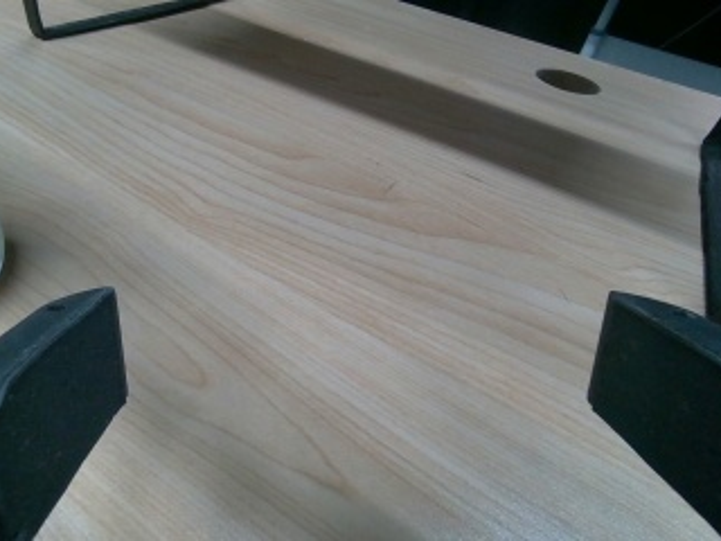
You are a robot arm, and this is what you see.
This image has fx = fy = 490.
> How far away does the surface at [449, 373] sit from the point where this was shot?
8.1 inches
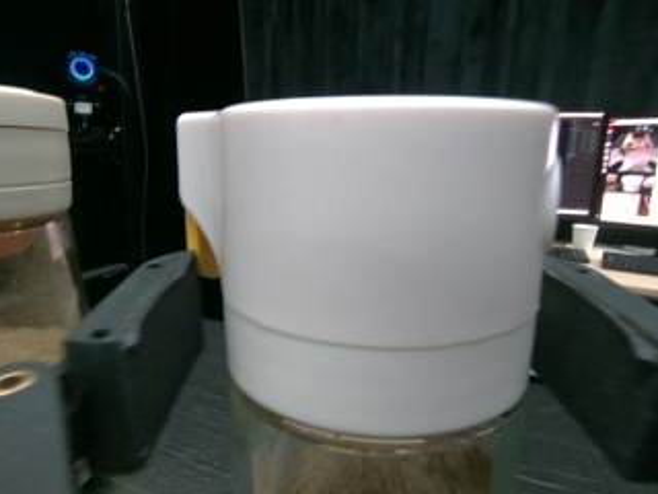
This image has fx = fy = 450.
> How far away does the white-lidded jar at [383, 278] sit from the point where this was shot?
2.6 inches
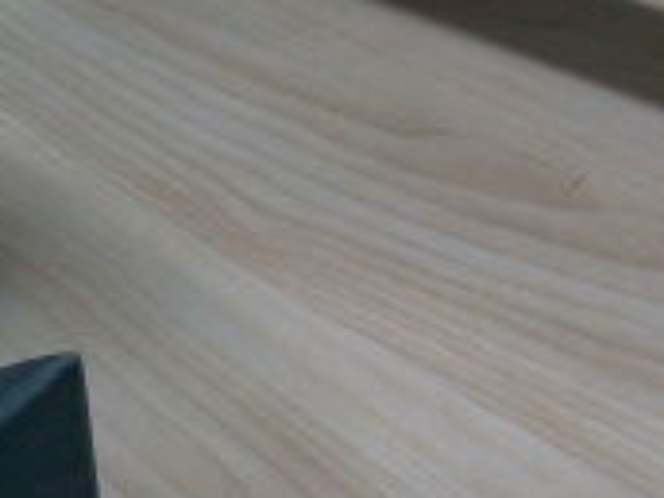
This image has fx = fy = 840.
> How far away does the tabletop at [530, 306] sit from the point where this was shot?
9.6 inches
